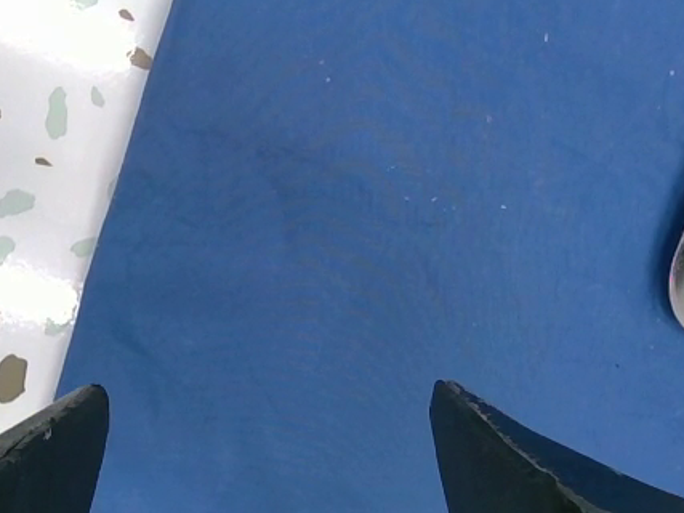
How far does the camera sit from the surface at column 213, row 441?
Roughly 25.5 cm
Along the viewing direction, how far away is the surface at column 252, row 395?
Roughly 25.5 cm
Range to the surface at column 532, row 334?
Roughly 28.5 cm
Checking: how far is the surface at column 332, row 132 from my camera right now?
Roughly 24.3 cm
